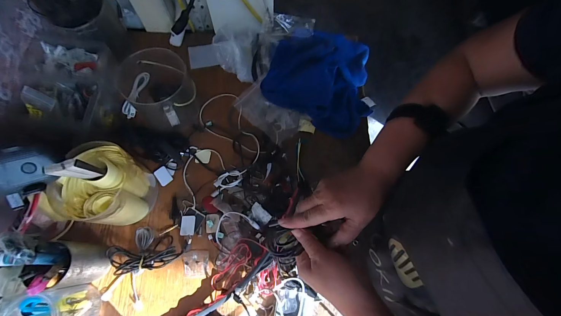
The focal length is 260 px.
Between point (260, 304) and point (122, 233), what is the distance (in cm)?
29.2

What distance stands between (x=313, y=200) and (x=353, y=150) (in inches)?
10.76

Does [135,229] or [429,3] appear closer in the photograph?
[135,229]

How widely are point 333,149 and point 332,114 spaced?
0.259ft

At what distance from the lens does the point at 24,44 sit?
0.506 metres

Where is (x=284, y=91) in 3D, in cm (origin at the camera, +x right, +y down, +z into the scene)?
(0.8, -14.0, 55.0)

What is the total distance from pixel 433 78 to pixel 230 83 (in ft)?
1.442

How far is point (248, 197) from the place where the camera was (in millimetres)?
510

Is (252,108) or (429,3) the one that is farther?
(429,3)

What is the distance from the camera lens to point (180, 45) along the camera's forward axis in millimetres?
641

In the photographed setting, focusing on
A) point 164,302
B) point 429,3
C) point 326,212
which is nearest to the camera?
point 326,212

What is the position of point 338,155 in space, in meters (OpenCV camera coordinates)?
(0.128, -0.006, 0.567)

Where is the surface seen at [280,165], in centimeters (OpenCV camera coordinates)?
(0.0, 1.6, 53.4)

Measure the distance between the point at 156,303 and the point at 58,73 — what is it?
1.576 feet

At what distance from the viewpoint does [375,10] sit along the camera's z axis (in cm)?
169.5

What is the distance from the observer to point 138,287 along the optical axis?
470 millimetres

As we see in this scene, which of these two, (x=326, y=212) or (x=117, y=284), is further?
(x=117, y=284)

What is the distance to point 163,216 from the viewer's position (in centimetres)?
51.1

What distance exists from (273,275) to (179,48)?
567mm

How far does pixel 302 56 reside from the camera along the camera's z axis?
576mm

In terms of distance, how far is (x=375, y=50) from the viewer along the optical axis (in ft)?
5.369

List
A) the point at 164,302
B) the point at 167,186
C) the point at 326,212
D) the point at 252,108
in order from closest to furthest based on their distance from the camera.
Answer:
the point at 326,212 < the point at 164,302 < the point at 167,186 < the point at 252,108

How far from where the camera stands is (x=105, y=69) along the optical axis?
21.19 inches
